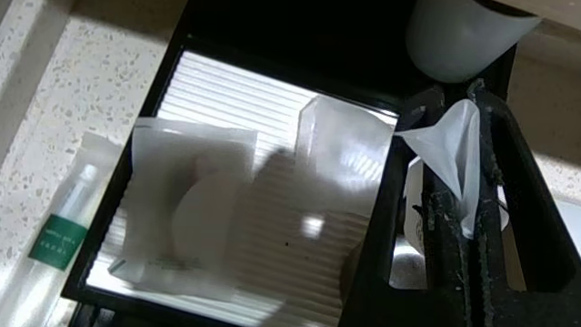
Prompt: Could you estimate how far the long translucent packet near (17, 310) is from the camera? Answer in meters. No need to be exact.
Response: 0.38 meters.

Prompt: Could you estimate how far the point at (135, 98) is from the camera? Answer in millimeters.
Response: 439 millimeters.

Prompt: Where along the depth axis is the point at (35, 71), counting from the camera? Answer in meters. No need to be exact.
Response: 0.43 meters.

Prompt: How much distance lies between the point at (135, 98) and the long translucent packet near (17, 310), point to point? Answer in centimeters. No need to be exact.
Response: 15 centimeters.

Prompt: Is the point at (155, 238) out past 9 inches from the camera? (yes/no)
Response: Yes.

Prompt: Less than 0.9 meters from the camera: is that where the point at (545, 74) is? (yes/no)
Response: Yes.

